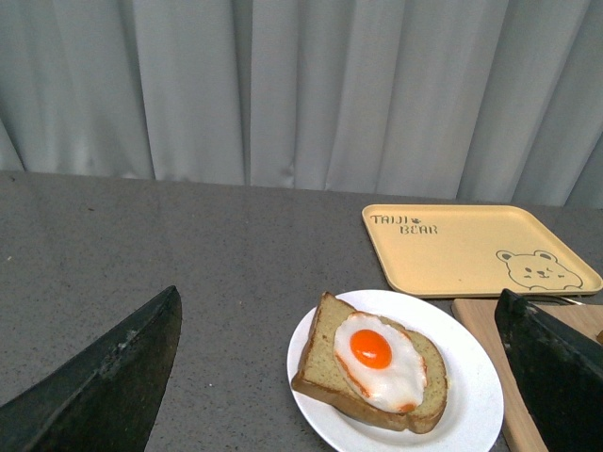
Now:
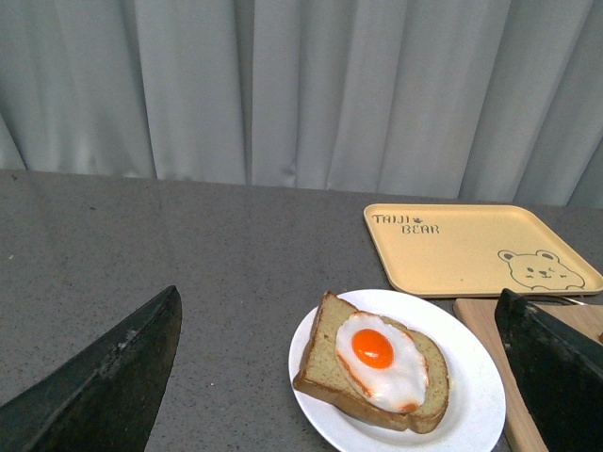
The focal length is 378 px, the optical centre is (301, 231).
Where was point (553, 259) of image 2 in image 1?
[551, 259]
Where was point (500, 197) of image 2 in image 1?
[499, 197]
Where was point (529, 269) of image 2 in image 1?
[528, 269]
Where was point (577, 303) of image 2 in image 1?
[574, 303]
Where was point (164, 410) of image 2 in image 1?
[162, 410]
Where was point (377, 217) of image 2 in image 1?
[375, 217]
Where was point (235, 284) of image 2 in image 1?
[233, 285]
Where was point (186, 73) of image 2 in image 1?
[184, 74]
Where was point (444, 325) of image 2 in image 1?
[442, 325]
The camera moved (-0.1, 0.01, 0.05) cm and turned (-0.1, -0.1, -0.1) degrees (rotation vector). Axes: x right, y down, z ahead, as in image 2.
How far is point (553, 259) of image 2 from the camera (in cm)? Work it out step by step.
Same point in image 1: (551, 259)
Lens distortion: small
With the camera's turn undone = (551, 259) rotated by (0.1, 0.1, 0.1) degrees = (552, 259)
Shift in x = 552 - 553 = -1 px, too small to triangulate
Depth ≈ 58.6 cm
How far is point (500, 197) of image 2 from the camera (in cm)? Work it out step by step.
Same point in image 1: (499, 197)
Lens distortion: small
With the camera's turn undone = (499, 197) rotated by (0.1, 0.1, 0.1) degrees = (500, 197)
Shift in x = 500 - 500 = 0 px, too small to triangulate
Depth ≈ 72.5 cm
